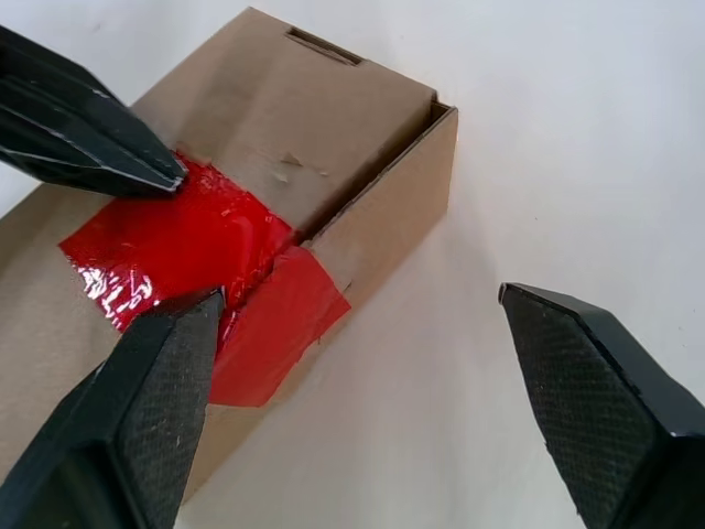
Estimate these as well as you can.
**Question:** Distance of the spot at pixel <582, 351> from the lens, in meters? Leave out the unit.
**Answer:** 0.07

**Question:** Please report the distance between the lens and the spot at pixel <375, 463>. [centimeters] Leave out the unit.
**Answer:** 14

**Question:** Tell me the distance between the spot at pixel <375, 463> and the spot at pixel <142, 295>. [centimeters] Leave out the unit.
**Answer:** 9

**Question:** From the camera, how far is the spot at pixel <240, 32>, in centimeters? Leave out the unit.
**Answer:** 16

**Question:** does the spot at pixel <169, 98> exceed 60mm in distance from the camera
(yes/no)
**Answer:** Yes.

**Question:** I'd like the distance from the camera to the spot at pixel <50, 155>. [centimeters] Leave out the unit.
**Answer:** 11

